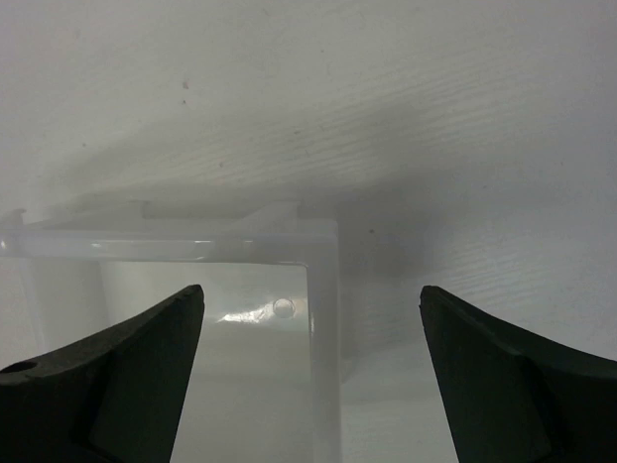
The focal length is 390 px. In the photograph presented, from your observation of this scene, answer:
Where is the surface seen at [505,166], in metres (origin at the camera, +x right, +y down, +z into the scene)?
(0.087, -0.029, 0.170)

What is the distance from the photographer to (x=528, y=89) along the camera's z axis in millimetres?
160

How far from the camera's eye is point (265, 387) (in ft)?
0.732

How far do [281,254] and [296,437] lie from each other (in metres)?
0.120

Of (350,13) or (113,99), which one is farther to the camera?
(113,99)

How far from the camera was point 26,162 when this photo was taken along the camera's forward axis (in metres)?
0.214

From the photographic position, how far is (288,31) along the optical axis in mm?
174

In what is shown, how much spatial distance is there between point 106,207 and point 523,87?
0.691 ft

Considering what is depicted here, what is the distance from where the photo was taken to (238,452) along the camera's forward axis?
24.3 cm

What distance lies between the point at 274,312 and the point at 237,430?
3.47 inches

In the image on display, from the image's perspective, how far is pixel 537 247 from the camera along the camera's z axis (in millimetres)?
175

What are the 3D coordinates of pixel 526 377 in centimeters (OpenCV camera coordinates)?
(4.3, 2.9, 7.4)

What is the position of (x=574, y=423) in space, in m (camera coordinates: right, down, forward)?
(0.043, 0.031, 0.060)

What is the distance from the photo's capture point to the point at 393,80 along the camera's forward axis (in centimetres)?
17.1

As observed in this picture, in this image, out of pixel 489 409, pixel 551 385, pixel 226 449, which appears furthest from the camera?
pixel 226 449

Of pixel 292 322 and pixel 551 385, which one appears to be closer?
pixel 551 385

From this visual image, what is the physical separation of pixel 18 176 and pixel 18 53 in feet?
0.208

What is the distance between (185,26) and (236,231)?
0.320 ft

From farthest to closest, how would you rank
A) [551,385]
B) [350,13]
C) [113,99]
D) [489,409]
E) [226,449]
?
[226,449] → [113,99] → [350,13] → [489,409] → [551,385]

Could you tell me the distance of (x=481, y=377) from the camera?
9.4 cm

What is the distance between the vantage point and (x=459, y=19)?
6.26 inches

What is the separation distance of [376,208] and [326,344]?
0.078 metres

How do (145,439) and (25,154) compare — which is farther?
(25,154)
